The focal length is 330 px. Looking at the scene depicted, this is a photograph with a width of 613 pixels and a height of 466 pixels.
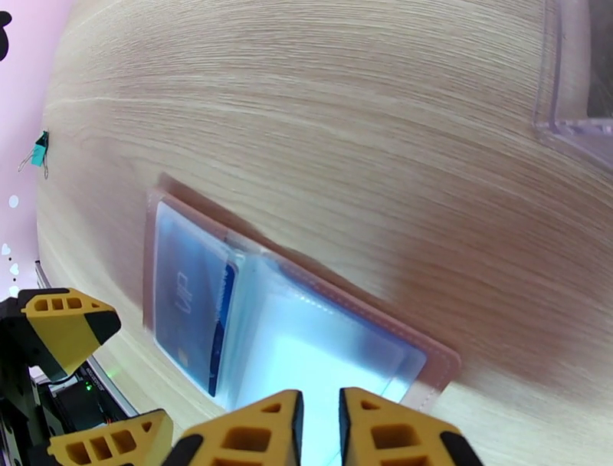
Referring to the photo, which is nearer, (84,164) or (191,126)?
(191,126)

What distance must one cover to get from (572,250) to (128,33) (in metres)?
0.274

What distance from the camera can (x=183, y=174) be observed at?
14.4 centimetres

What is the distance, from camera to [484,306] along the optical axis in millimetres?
90

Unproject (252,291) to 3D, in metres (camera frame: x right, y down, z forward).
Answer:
(-0.026, 0.021, 0.128)

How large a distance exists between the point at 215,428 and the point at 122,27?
0.260m

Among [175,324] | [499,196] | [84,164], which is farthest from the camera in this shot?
[84,164]

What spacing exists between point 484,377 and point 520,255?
44 mm

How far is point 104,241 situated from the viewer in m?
0.203

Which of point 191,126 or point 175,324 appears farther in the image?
point 175,324

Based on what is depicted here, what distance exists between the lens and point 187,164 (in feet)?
0.463

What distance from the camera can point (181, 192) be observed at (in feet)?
0.480

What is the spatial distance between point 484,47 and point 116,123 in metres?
0.212

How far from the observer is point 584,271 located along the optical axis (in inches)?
2.80

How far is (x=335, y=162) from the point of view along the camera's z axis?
0.106 meters

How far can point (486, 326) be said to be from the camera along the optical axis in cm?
9.0

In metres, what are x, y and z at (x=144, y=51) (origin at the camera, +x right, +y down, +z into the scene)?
(-0.107, -0.117, 0.150)

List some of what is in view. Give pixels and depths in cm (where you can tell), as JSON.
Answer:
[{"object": "clear rack", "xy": [575, 77]}, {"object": "card holder", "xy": [329, 353], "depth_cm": 11.7}]
